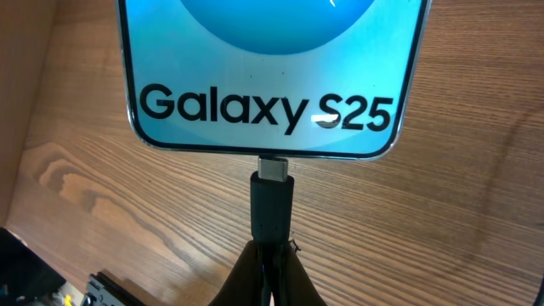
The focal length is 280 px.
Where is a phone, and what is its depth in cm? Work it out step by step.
Pixel: (267, 76)
Edge pixels: (126, 79), (411, 79)
Size in pixels = 411 - 126 = 285 px
Real size: about 6.7 cm
Distance from the camera = focal length * real size / size in pixels = 280 * 6.7 / 285 = 6.6 cm
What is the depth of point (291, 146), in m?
0.071
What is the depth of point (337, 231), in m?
0.303
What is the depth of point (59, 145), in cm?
59.1
